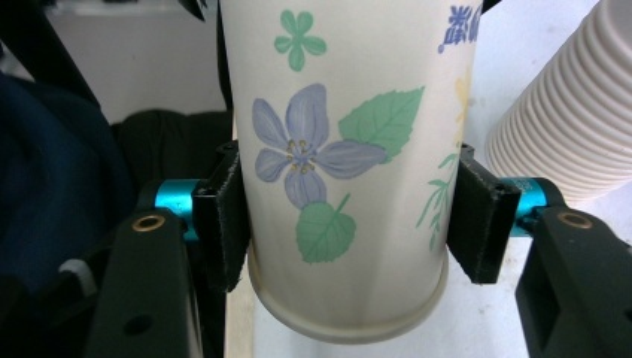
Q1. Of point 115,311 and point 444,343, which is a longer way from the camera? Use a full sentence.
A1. Of point 115,311 and point 444,343, the one with the larger depth is point 444,343.

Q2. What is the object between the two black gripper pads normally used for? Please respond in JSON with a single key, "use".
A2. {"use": "holding beverages for drinking"}

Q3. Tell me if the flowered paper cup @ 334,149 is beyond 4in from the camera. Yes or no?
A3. No.

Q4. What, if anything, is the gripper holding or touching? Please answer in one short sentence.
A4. The gripper is holding a white paper cup decorated with flowers and leaves.

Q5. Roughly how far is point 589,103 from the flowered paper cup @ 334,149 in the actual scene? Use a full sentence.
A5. The vector from point 589,103 to the flowered paper cup @ 334,149 has a length of 5.5in.

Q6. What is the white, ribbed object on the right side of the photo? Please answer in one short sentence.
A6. It appears to be a stack of white cups.

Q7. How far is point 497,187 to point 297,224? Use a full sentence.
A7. The distance of point 497,187 from point 297,224 is about 2.0in.

